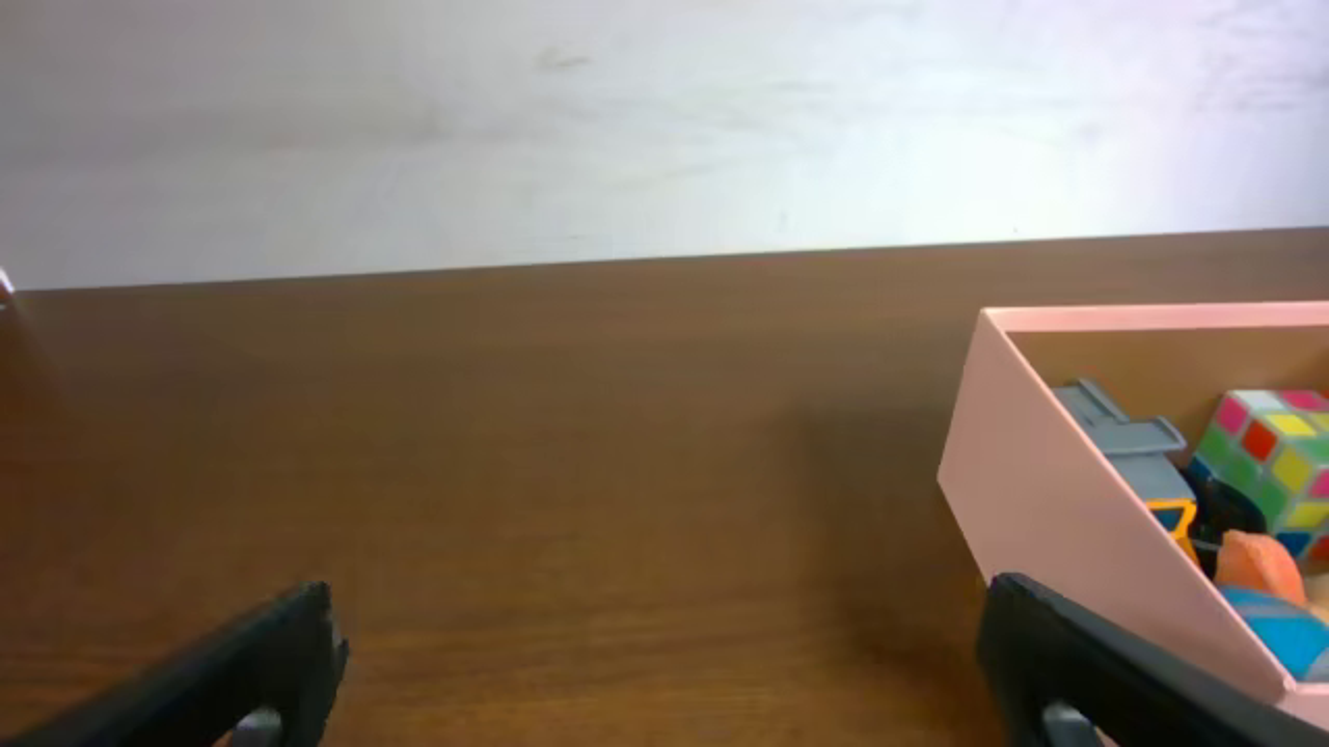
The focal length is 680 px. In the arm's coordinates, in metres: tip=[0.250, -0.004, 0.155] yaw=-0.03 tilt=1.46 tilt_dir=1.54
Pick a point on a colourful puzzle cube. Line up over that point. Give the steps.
Colourful puzzle cube: at (1261, 449)
Where the gripper would land: below the image
Error right in the image ≈ 0.266 m
Error up in the image ≈ 0.176 m
Image right, in the arm's axes = (cos(yaw), sin(yaw)) = (cos(-0.03), sin(-0.03)) = (1.000, -0.030)
Image up, in the arm's axes = (-sin(yaw), cos(yaw)) = (0.030, 1.000)
Move = error right * image right + error up * image up = 0.266 * (1.000, -0.030) + 0.176 * (0.030, 1.000) = (0.271, 0.168) m
Goal = tip + move = (0.250, -0.004) + (0.271, 0.168) = (0.521, 0.164) m
Distance to move = sqrt(0.271^2 + 0.168^2) = 0.319 m
Lined up before the move (within 0.02 m)? 0.319 >= 0.02, so no
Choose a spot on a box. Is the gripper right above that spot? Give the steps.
Box: at (1060, 526)
Where the gripper would land: below the image
Error right in the image ≈ 0.142 m
Error up in the image ≈ 0.116 m
Image right, in the arm's axes = (cos(yaw), sin(yaw)) = (cos(-0.03), sin(-0.03)) = (1.000, -0.030)
Image up, in the arm's axes = (-sin(yaw), cos(yaw)) = (0.030, 1.000)
Move = error right * image right + error up * image up = 0.142 * (1.000, -0.030) + 0.116 * (0.030, 1.000) = (0.145, 0.112) m
Goal = tip + move = (0.250, -0.004) + (0.145, 0.112) = (0.395, 0.108) m
Distance to move = sqrt(0.145^2 + 0.112^2) = 0.183 m
Lined up (within 0.02 m)? 0.183 >= 0.02, so no
